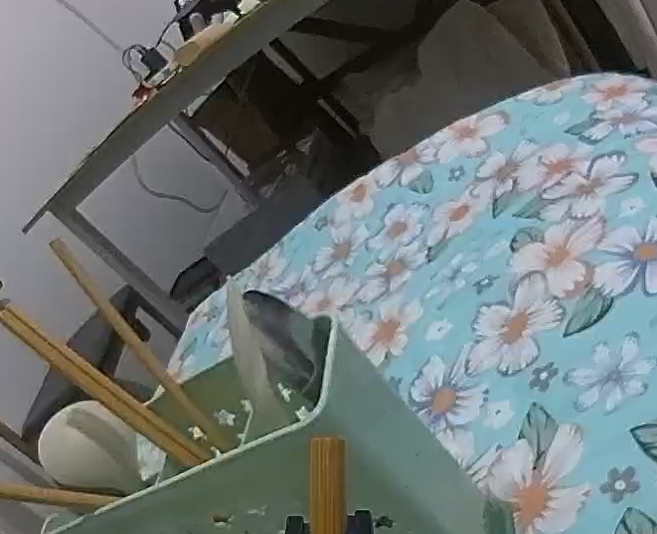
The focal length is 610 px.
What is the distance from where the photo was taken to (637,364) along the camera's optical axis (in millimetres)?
269

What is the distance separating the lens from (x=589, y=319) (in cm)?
31.1

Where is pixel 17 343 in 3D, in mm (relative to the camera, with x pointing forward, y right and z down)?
(1525, -859, 179)

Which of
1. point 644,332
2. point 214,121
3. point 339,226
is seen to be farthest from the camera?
point 214,121

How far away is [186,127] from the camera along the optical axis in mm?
1605

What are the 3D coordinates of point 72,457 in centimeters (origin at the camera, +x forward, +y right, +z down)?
(29.6, -13.9, 9.7)

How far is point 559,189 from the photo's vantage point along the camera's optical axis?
0.42 m

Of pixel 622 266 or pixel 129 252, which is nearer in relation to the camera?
pixel 622 266

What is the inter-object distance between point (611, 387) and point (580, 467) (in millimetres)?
45

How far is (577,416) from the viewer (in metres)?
0.27

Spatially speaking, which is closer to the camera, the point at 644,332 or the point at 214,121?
the point at 644,332

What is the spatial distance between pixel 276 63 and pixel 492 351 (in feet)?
6.12

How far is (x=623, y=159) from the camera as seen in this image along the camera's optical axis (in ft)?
1.30

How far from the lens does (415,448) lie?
22.4cm

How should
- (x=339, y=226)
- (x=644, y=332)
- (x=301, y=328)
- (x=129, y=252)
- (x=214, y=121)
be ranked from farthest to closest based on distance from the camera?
(x=129, y=252) > (x=214, y=121) > (x=339, y=226) > (x=644, y=332) > (x=301, y=328)

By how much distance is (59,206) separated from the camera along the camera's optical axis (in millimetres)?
1158

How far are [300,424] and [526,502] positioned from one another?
0.467 ft

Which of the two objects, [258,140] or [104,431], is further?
[258,140]

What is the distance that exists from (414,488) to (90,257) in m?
1.81

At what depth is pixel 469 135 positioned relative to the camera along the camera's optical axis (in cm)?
55.3

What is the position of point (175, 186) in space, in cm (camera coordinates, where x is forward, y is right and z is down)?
(228.0, -57.8, -32.0)

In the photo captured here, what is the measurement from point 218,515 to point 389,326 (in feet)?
0.81

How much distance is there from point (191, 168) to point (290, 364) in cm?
227.8
